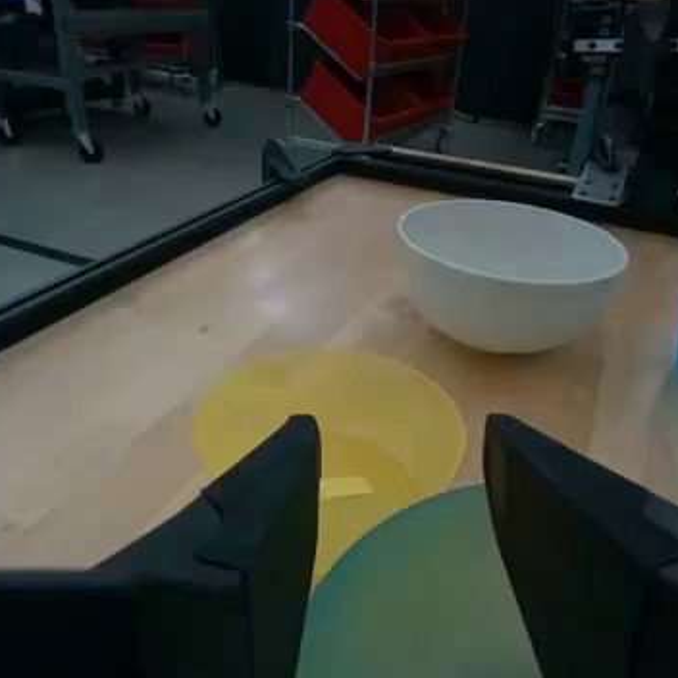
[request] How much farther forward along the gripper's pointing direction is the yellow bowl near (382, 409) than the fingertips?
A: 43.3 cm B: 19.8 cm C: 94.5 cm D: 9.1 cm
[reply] B
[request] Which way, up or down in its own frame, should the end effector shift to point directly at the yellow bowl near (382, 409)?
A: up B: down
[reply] B
